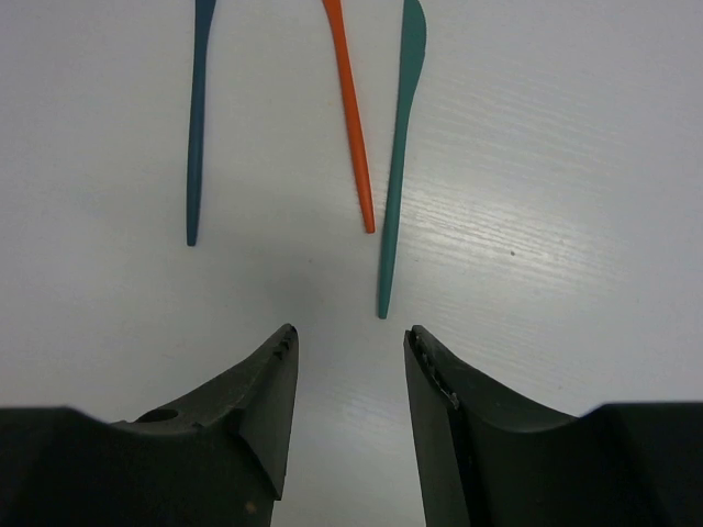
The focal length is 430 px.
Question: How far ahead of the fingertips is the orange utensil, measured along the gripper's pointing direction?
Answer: Approximately 112 mm.

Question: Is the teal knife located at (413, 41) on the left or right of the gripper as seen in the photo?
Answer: Right.

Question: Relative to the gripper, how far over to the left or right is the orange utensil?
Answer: Right: 11 mm.

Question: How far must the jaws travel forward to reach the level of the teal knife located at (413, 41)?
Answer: Approximately 176 mm.

